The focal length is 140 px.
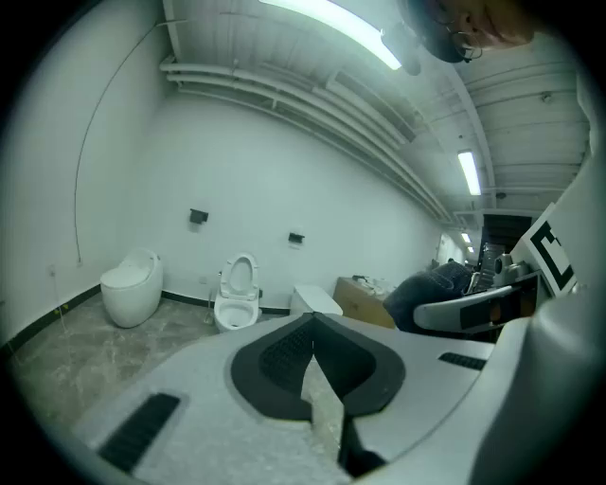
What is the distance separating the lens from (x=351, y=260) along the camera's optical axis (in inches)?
87.23

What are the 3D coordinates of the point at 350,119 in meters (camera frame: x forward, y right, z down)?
(1.393, 0.513, -1.509)

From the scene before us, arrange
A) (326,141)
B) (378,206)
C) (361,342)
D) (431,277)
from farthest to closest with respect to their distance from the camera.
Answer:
(378,206), (326,141), (431,277), (361,342)

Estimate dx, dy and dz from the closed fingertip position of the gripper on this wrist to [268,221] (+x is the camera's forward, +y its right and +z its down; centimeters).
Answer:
(154.7, -48.6, -31.6)

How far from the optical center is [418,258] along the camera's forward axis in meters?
3.129

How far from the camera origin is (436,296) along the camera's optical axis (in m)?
0.111

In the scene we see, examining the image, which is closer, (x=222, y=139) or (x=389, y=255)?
(x=222, y=139)

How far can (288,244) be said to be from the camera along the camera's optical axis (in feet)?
5.868

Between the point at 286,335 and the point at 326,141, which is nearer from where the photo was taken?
the point at 286,335

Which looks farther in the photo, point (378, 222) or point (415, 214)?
point (415, 214)

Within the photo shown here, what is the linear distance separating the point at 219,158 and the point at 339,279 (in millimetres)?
2265

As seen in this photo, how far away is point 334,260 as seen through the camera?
6.857ft

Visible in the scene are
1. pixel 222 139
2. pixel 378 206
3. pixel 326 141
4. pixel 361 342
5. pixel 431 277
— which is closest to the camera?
pixel 361 342

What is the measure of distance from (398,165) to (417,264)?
2533 mm

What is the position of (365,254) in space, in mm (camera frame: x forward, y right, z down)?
(2317, 947, 187)

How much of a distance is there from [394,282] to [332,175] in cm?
252.2

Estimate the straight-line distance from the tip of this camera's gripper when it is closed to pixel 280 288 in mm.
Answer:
1827

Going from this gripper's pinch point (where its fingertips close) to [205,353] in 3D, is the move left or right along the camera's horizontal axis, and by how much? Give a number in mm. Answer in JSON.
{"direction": "left", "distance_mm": 57}

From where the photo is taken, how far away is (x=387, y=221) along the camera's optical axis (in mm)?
2463

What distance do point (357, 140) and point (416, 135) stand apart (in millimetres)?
800

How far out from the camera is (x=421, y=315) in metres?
0.113

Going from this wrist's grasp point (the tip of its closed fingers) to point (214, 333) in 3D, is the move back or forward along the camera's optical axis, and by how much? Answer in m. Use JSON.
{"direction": "forward", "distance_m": 0.981}

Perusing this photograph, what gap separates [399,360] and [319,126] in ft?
7.578

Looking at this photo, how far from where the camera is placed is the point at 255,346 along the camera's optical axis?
0.198 ft

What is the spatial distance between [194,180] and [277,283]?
1.581 m

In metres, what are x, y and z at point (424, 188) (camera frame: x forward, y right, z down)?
(2.224, 2.232, -1.048)

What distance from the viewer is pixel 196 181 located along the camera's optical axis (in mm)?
1272
